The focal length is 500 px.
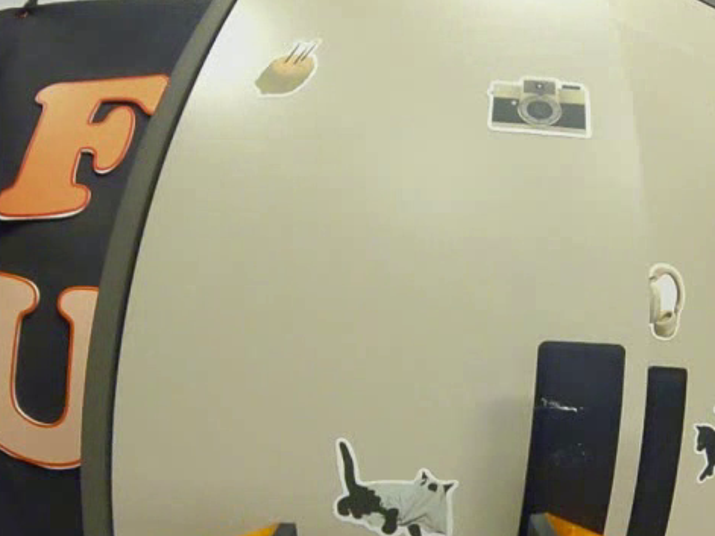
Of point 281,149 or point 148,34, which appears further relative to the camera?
point 148,34

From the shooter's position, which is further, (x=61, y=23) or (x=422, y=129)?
(x=61, y=23)

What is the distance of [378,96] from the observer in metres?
0.267

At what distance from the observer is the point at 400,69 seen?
273 millimetres

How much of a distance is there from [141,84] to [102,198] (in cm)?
26.1

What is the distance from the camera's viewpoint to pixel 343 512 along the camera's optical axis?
197 millimetres

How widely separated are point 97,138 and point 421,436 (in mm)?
792

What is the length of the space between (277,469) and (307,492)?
0.061 ft

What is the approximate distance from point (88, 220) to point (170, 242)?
56.9 cm

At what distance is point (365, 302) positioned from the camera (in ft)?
0.747

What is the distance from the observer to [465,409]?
0.681 feet

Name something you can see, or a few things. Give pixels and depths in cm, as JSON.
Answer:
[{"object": "cat sticker", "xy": [395, 495], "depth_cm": 19.8}]

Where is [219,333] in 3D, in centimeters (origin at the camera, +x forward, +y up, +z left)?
(22.9, -3.5, 6.8)

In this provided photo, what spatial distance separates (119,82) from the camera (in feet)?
2.521

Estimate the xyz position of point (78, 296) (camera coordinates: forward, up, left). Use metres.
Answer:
(0.667, -0.042, 0.435)

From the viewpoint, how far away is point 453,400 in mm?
209

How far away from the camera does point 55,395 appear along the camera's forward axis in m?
0.621
